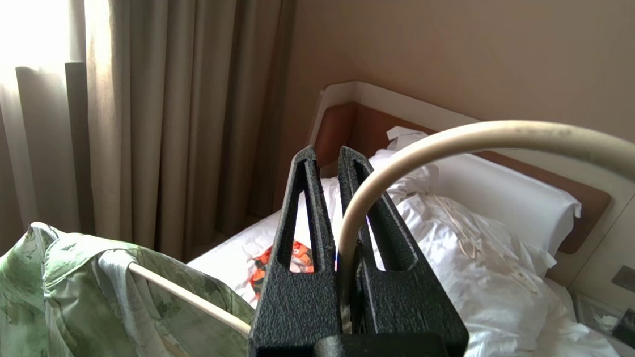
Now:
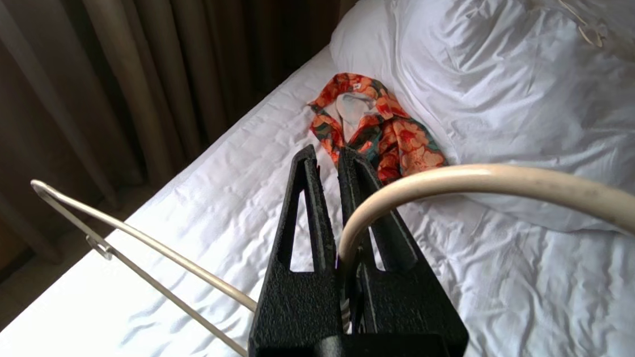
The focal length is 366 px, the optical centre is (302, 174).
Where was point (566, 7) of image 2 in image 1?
[454, 222]
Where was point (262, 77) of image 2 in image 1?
[226, 221]
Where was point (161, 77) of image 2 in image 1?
[135, 207]
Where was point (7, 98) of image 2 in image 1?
out of view
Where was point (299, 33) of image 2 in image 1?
[267, 189]
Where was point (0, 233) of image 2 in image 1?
out of view
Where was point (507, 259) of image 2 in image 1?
out of view
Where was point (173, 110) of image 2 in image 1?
[136, 237]
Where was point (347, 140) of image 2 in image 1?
hidden
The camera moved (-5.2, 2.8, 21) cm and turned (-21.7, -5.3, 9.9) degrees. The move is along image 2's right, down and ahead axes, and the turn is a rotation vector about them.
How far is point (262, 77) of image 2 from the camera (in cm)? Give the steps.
Match in image 1: (226, 221)
Lens distortion: small
With the camera's turn undone = (226, 221) rotated by (21.7, 5.3, -9.9) degrees = (257, 91)
Parallax in y = 91 − 77 = 14 px
Pixels from centre = 91 − 174 = -83 px
Depth = (focal length × move down − pixels from centre × move ahead) ÷ parallax = (366 × 2.8 − (-83) × 21) ÷ 14 = (1024.8 − (-1743)) ÷ 14 = 2767.8 ÷ 14 = 197.7 cm
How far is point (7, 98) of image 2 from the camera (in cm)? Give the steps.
Match in image 1: out of view, so can't triangulate
Depth ≈ 135.0 cm
